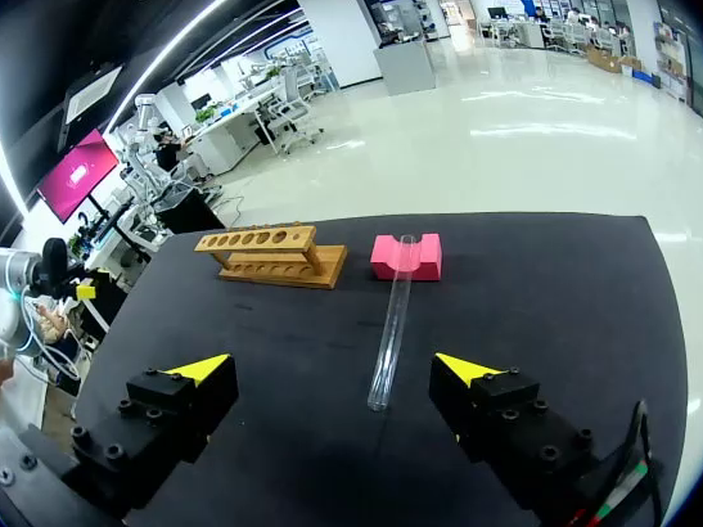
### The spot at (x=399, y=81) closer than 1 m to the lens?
No.

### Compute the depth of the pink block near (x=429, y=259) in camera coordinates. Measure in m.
0.292 m.

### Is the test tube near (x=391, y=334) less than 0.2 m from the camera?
No.

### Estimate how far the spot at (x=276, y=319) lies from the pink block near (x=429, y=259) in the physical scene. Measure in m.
0.218 m.

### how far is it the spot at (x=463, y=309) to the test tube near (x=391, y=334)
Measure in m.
0.085 m.

